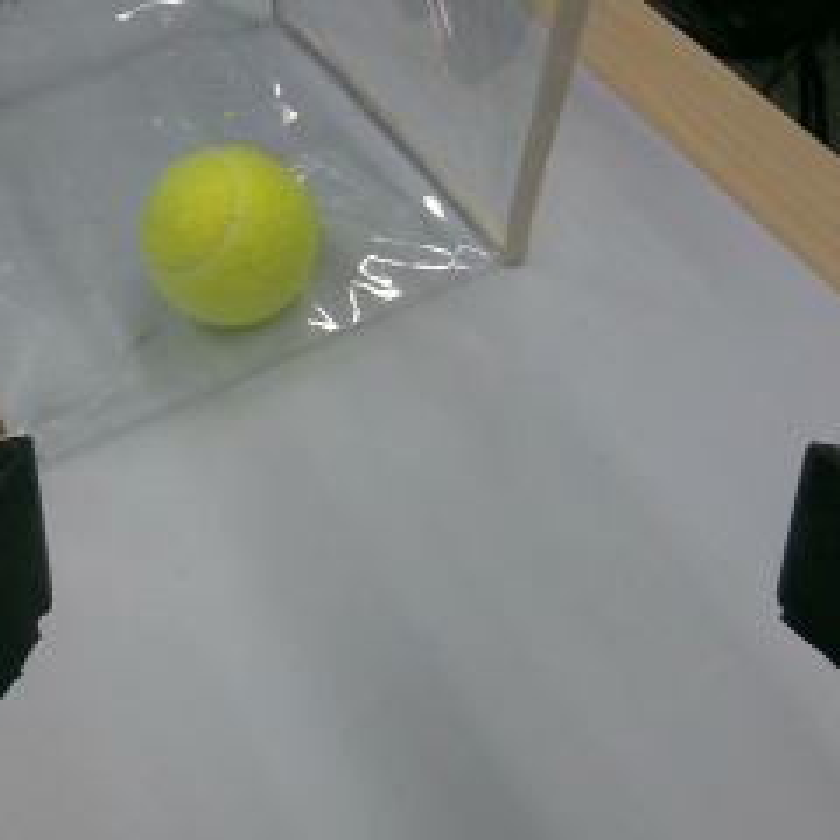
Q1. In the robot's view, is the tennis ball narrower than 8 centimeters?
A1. yep

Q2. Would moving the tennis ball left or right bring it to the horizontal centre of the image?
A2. right

